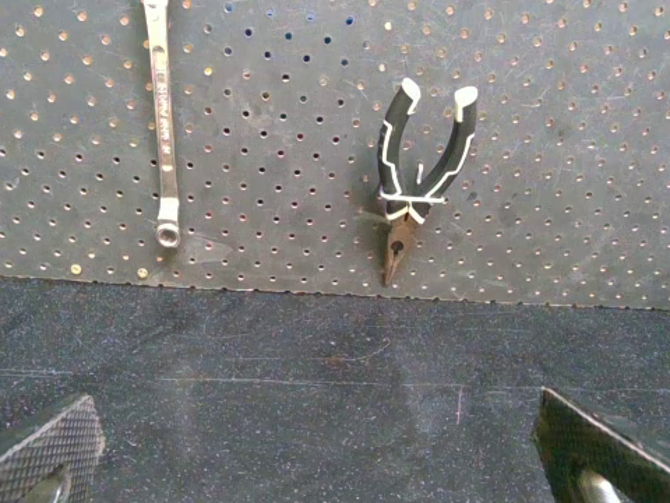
farther from viewpoint point [325, 242] vs point [478, 450] = Point [325, 242].
depth at point [542, 249] = 38.6 cm.
point [64, 438] depth (from camera) = 8.5 cm.
